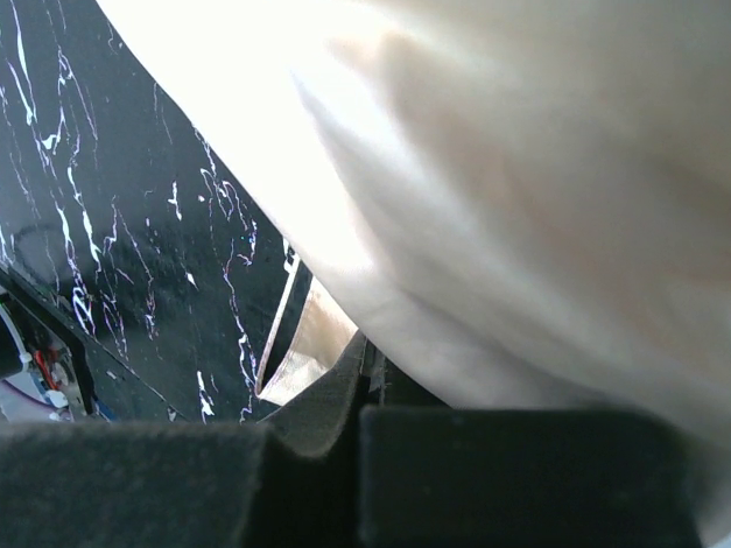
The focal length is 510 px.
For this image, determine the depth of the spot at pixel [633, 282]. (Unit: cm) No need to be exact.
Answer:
About 10cm.
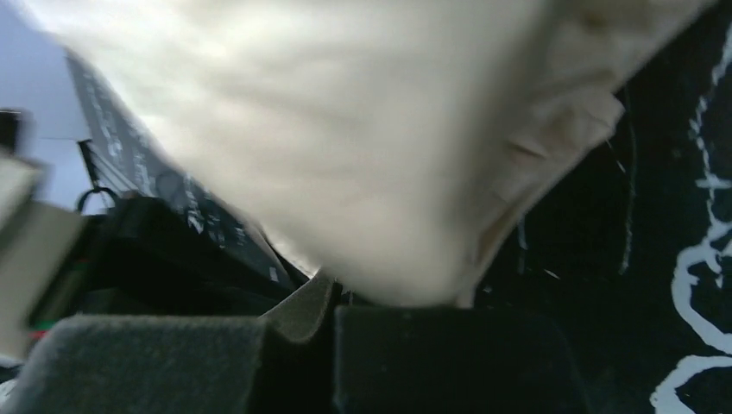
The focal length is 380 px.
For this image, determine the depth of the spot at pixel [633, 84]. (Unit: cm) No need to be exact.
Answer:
About 9cm.
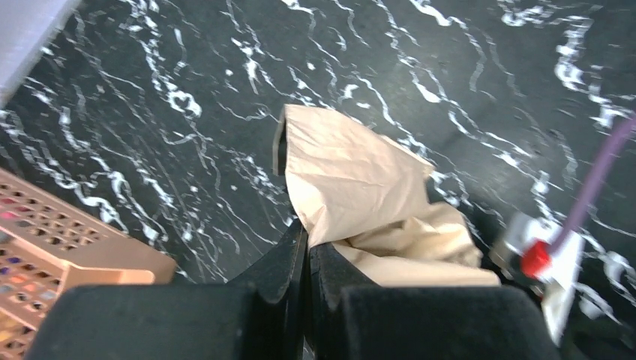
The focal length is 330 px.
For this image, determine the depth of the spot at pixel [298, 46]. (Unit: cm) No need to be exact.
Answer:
About 34cm.
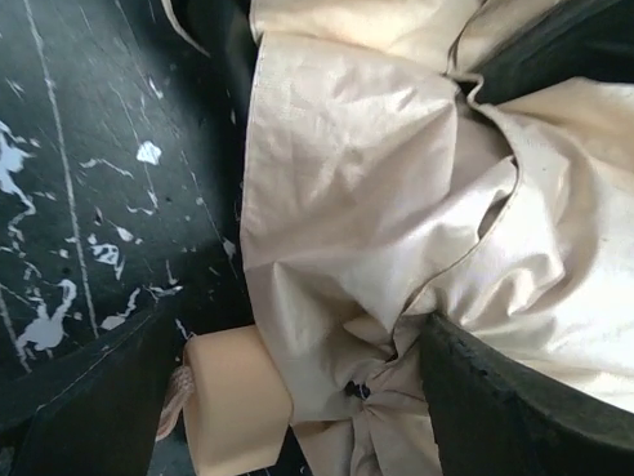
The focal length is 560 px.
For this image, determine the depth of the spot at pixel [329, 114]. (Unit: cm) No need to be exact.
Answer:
About 14cm.
